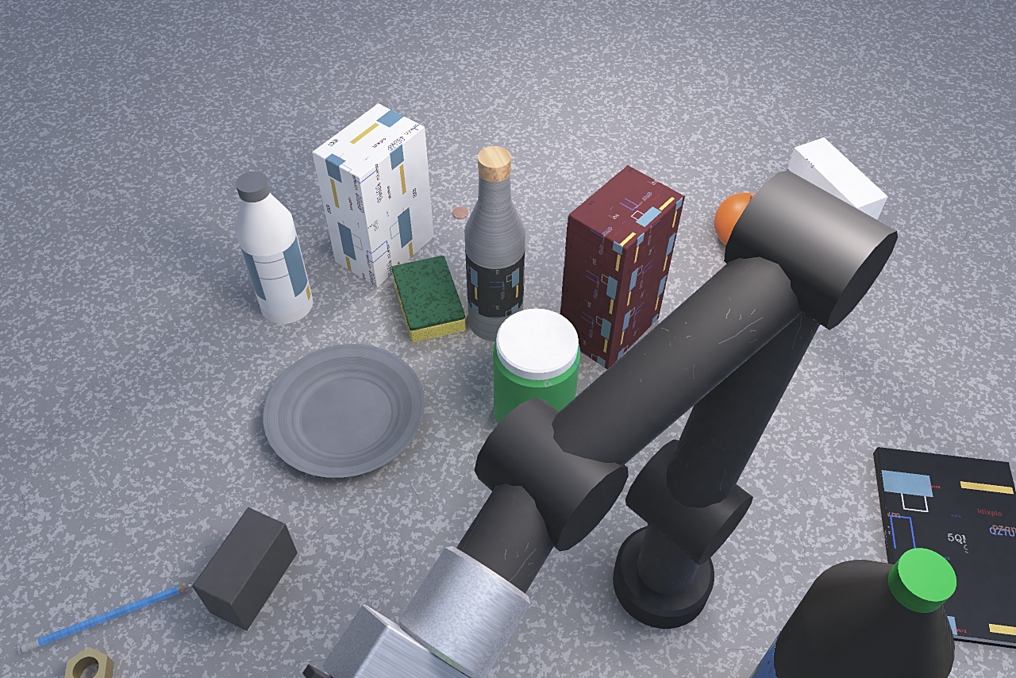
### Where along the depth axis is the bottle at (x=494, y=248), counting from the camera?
about 85.8 cm

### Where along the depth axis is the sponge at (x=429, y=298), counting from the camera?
about 97.1 cm

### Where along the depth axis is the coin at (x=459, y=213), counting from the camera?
about 108.9 cm

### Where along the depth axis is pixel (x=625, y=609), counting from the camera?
about 78.0 cm

